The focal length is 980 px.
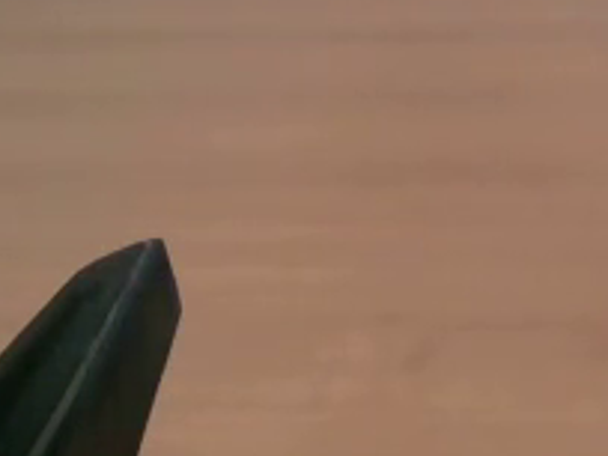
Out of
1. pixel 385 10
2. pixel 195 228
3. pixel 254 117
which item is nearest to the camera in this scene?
pixel 195 228

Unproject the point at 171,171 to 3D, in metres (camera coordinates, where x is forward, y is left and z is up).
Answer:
(0.609, 0.077, 0.033)

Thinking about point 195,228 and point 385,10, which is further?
point 385,10

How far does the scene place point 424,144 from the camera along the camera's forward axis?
608 mm

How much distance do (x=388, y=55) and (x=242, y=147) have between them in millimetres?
164

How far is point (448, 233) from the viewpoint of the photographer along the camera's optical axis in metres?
0.521

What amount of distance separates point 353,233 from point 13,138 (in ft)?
0.845

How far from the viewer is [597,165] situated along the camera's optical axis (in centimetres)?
56.7

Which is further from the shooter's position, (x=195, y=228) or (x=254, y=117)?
(x=254, y=117)

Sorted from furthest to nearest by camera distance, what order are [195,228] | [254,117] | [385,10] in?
[385,10], [254,117], [195,228]

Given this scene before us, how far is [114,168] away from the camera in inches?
24.37

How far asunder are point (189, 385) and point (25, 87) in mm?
367

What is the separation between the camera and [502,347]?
0.437 meters

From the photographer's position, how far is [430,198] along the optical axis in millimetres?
553

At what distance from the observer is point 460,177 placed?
569 mm

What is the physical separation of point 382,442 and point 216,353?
10.0 centimetres

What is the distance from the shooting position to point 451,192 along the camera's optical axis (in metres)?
0.557

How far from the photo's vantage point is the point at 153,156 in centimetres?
62.9

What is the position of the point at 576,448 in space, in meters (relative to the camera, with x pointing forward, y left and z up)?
(0.378, -0.111, -0.090)

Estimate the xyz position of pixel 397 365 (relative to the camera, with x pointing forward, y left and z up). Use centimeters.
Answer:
(43.6, -4.3, -6.2)

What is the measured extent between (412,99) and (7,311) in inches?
11.79
